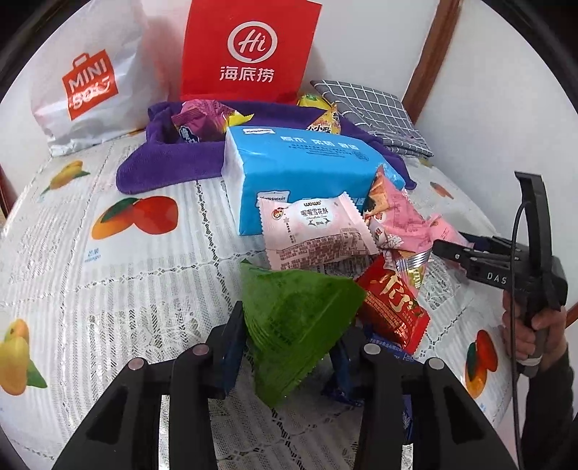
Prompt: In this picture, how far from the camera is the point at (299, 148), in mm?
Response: The point at (299, 148) sits about 156 millimetres away.

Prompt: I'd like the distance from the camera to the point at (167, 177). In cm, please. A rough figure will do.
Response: Its depth is about 18 centimetres.

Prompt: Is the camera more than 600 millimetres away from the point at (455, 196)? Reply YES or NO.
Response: NO

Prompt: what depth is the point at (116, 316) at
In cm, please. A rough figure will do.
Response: The point at (116, 316) sits about 10 centimetres away.

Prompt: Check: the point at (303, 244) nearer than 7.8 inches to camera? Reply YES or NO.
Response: YES

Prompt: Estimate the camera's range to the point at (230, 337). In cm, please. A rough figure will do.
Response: About 8 centimetres.

